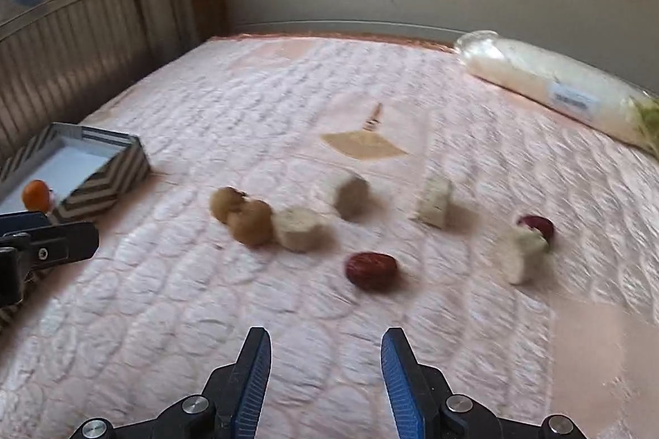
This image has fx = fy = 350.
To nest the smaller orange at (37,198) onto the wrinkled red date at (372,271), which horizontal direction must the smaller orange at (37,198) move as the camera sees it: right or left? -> right
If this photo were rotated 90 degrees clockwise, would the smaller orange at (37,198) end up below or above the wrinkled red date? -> above
